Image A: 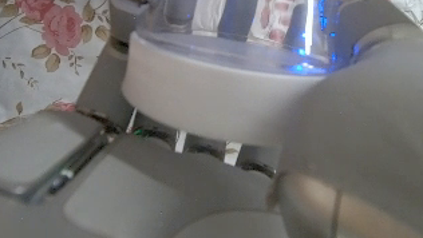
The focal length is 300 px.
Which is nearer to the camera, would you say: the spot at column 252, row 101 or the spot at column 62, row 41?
spot at column 252, row 101
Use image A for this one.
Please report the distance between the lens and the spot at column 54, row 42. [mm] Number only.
413
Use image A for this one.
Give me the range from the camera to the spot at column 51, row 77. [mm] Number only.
419
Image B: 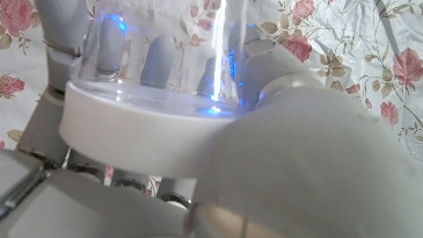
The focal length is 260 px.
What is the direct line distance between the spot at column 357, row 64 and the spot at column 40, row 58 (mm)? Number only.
532
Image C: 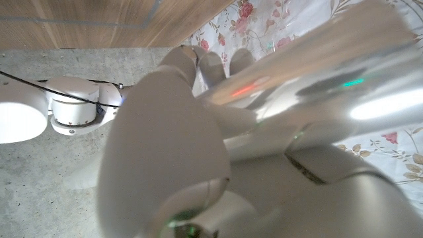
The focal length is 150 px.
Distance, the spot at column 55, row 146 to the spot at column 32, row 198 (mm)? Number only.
182
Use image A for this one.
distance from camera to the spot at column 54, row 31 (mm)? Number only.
411
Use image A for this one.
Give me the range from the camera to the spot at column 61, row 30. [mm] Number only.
411
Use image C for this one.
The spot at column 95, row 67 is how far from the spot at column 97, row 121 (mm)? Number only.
499
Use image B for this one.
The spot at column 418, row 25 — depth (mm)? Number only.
547
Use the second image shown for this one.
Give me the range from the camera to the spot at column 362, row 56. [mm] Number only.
515
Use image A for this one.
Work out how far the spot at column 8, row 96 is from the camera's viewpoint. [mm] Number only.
412
